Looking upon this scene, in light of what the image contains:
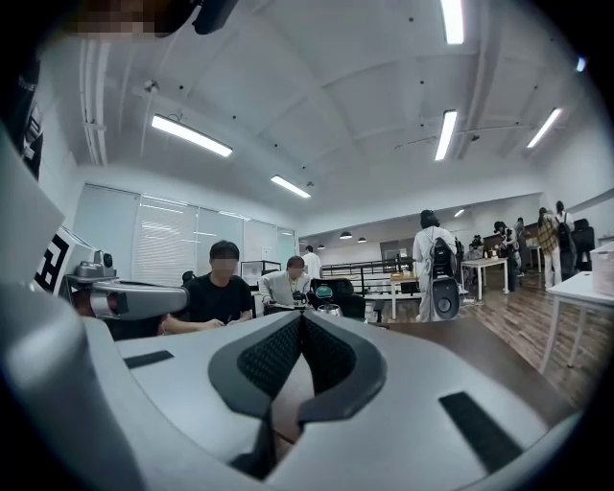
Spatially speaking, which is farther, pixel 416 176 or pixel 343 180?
pixel 343 180

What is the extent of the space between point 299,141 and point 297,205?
103.65 inches

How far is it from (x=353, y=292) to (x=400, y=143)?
367.4 centimetres

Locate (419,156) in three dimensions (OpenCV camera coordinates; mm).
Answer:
(3013, -2258, 2875)

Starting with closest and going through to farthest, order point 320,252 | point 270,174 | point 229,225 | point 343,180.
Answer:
point 229,225 < point 270,174 < point 343,180 < point 320,252

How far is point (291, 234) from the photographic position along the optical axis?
487.9cm

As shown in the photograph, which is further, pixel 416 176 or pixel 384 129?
pixel 416 176

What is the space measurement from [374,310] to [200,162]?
418.0 centimetres

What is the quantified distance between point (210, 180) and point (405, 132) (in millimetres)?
4511

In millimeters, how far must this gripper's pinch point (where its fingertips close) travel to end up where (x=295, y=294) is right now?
973

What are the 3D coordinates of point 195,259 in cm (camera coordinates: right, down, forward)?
(-208.4, 31.7, 237.2)

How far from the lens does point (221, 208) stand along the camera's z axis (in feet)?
9.837

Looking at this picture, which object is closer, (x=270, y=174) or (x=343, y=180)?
(x=270, y=174)

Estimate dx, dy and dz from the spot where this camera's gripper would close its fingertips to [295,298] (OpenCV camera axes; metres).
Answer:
(-0.063, 0.350, 0.895)

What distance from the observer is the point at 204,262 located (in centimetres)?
251.5

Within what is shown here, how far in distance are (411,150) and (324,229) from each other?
334.5 cm

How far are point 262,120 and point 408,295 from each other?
17.088 ft

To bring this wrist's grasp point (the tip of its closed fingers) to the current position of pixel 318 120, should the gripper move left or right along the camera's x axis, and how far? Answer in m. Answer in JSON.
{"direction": "right", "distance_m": 0.284}

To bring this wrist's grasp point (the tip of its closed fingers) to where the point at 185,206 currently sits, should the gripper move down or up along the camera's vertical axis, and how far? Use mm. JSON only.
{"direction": "up", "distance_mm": 770}

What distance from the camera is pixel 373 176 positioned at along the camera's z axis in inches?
152.24

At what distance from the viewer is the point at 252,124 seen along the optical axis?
7.278 feet

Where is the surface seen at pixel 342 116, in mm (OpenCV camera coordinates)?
(734, -2426, 2213)

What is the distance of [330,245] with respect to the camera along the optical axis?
6257mm

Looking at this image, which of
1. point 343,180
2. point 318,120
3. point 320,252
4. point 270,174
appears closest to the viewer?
point 318,120

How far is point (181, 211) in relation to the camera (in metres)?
2.291

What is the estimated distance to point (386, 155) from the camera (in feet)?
10.172

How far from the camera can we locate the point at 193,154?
241.3cm
